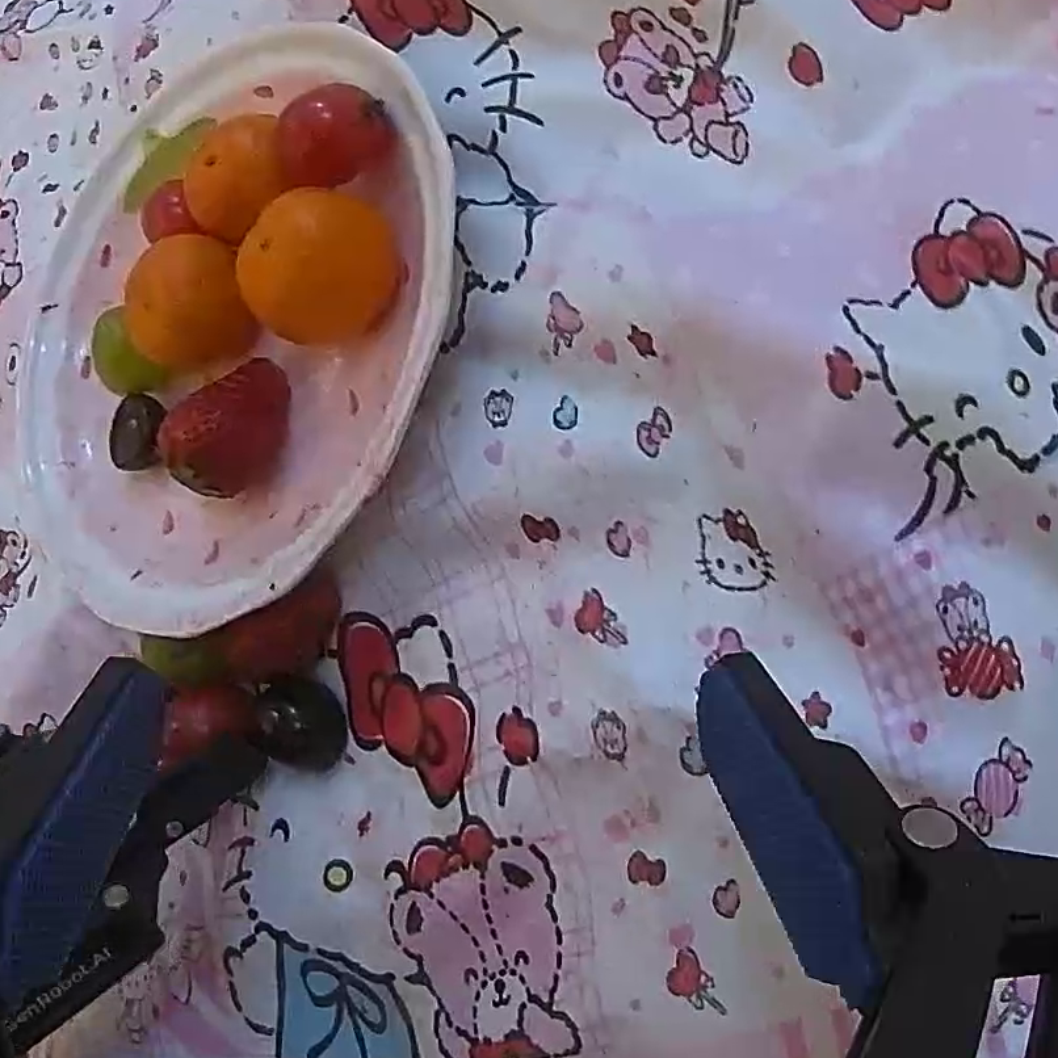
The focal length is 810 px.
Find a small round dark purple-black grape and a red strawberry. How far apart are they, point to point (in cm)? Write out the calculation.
Small round dark purple-black grape: pixel (137, 423), depth ≈ 26.2 cm
Red strawberry: pixel (225, 435), depth ≈ 22.3 cm
Difference across the image ≈ 4.1 cm
Depth difference = 26.2 - 22.3 = 3.9 cm
Total distance = √(difference across the image² + depth difference²) = √(4.1² + 3.9²) = 5.7 cm
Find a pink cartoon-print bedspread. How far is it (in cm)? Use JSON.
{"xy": [954, 37], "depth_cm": 13.4}
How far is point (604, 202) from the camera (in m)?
0.181
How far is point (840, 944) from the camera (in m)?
0.062
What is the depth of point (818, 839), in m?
0.071
